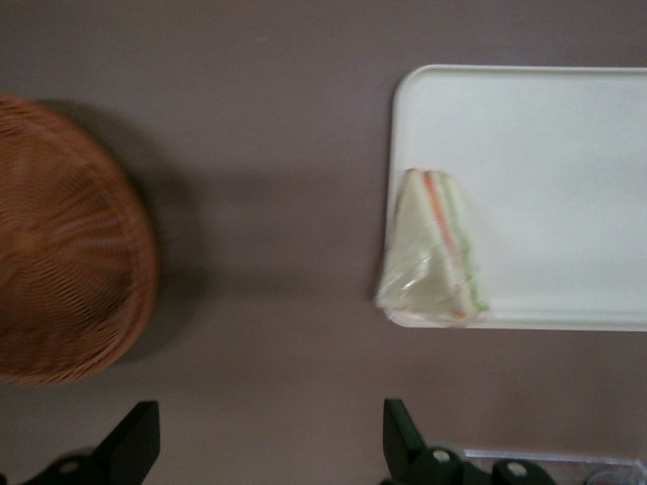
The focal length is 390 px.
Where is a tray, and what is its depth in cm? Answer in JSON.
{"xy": [546, 172], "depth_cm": 39.2}
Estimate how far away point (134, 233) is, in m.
0.36
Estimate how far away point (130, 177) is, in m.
0.40
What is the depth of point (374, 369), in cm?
46.3
